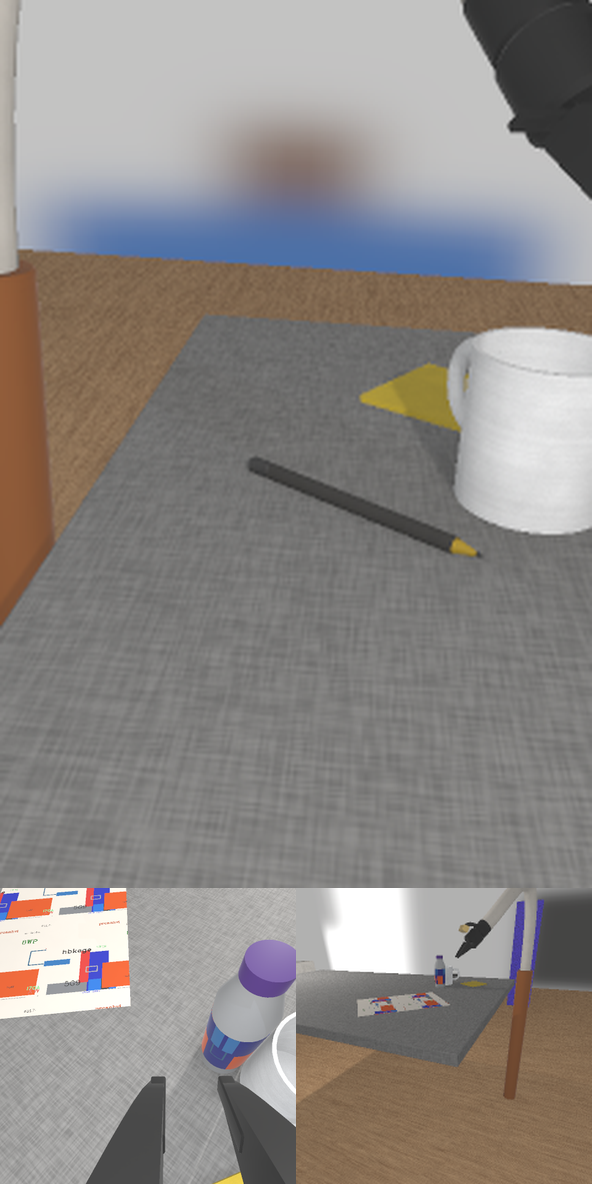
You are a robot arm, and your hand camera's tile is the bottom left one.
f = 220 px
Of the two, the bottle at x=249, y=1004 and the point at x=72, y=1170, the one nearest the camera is the bottle at x=249, y=1004.
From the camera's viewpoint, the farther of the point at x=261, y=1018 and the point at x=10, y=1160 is the point at x=10, y=1160.
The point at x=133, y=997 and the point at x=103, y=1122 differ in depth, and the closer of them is the point at x=103, y=1122.
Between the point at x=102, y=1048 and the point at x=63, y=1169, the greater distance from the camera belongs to the point at x=102, y=1048.
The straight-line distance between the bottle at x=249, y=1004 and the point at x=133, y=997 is 17.0 cm.
